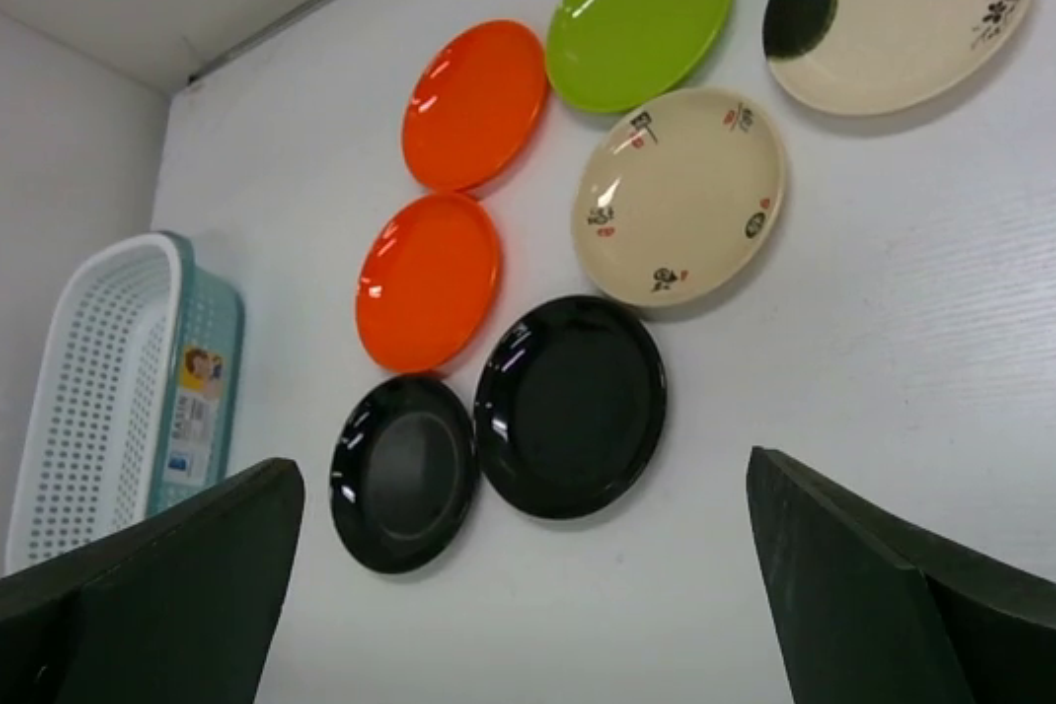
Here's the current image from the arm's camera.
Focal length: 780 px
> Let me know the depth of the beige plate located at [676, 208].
Around 20.2 in
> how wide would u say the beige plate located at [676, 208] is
Around 5.8 in
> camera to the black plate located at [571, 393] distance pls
Around 20.4 in
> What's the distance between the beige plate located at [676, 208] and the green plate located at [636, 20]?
Around 6.1 in
